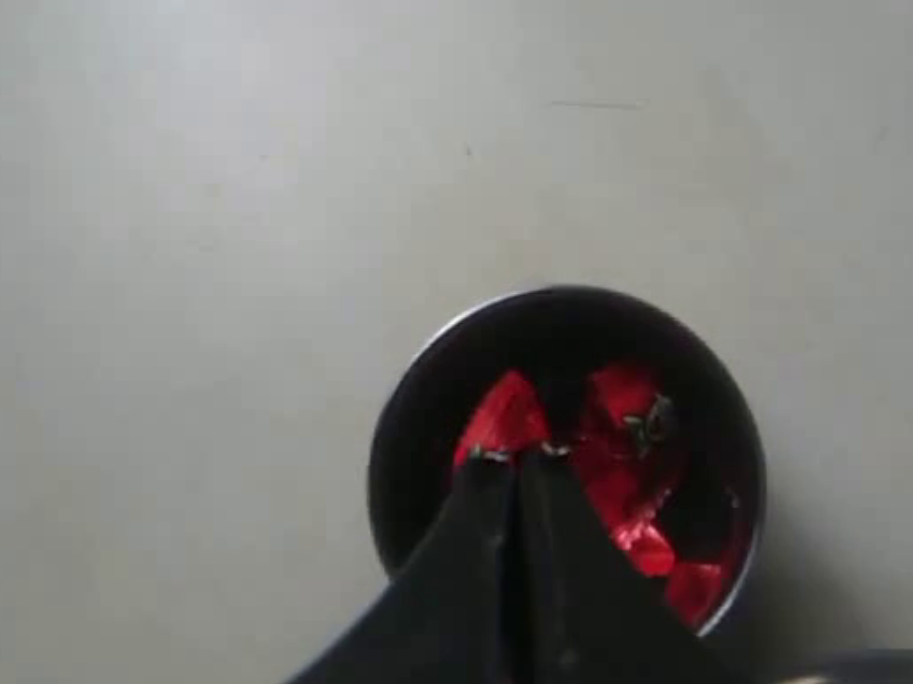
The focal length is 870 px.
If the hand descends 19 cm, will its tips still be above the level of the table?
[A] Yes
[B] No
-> B
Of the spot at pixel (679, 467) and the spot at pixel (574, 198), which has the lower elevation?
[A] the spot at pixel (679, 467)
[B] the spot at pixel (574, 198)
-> B
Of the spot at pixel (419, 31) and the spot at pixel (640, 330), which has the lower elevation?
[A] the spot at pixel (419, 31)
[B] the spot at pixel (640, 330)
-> A
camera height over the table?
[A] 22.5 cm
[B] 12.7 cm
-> A
